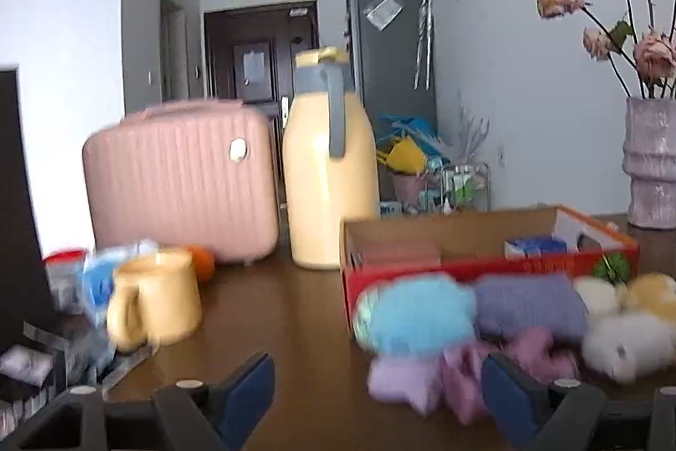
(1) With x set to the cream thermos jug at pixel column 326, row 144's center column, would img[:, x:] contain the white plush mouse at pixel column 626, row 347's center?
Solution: Yes.
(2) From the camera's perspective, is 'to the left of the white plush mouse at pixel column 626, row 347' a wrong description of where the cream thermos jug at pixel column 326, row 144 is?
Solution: No.
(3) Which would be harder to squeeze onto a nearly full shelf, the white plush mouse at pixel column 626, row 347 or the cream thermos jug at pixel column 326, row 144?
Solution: The cream thermos jug.
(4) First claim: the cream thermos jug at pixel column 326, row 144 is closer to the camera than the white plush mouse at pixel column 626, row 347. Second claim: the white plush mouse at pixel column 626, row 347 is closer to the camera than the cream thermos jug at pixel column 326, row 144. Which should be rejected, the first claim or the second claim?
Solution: The first claim.
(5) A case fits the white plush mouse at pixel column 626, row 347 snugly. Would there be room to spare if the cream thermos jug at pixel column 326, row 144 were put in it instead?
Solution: No.
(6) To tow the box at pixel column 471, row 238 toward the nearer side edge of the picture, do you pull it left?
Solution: No.
